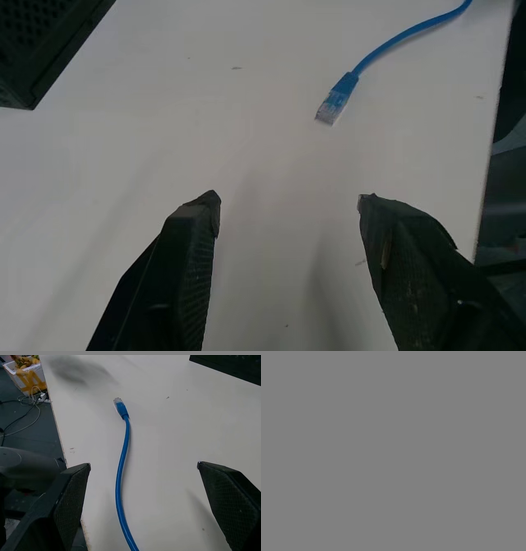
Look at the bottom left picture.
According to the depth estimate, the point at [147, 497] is 14.5 cm from the camera.
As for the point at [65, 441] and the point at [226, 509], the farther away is the point at [65, 441].
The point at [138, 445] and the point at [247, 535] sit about 13.4 cm from each other.
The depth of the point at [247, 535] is 6.0 cm.
